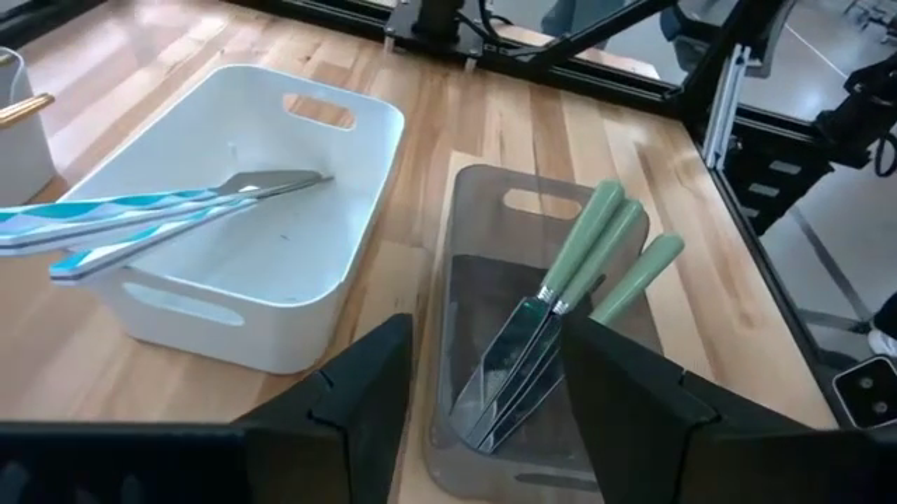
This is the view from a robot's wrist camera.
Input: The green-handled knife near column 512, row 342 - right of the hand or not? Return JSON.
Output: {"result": true}
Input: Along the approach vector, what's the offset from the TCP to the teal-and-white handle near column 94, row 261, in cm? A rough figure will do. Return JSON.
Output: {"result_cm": 8}
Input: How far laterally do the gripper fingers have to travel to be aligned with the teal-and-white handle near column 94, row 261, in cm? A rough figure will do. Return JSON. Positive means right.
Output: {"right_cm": -16}
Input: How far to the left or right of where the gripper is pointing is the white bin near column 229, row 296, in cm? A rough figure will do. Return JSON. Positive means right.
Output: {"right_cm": -11}
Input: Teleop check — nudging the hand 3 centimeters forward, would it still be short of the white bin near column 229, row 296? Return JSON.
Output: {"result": true}
